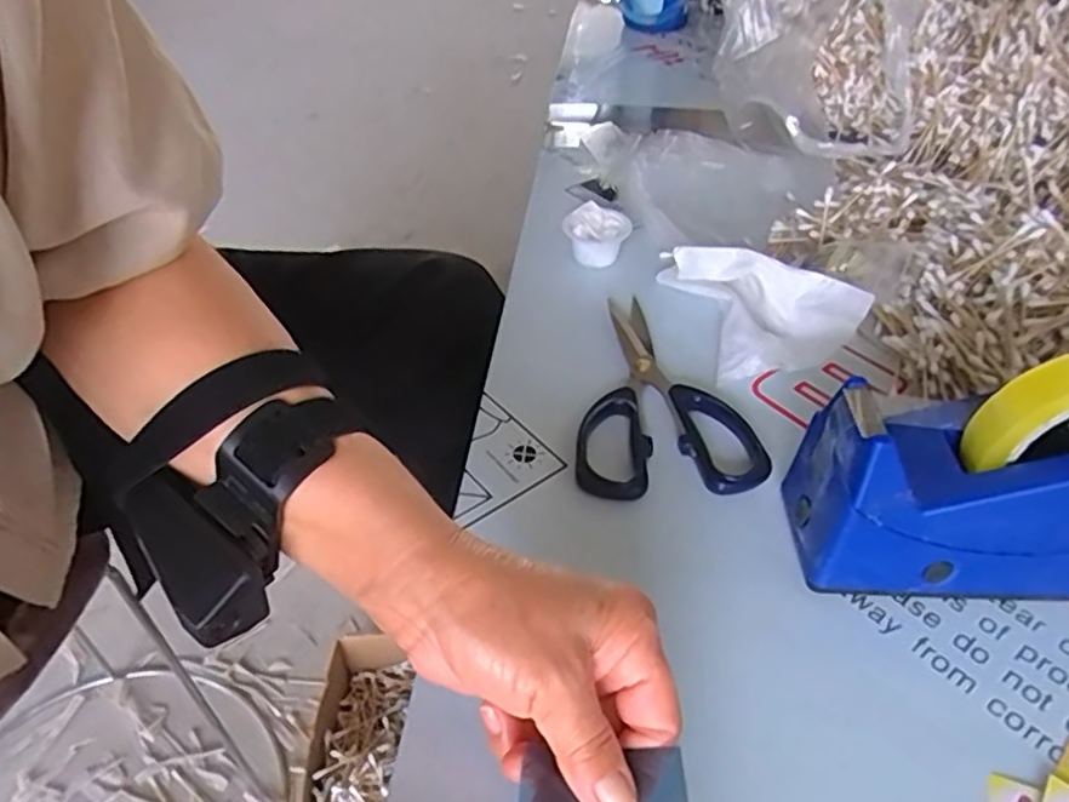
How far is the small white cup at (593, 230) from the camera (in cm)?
58.9
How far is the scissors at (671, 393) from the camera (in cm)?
47.6
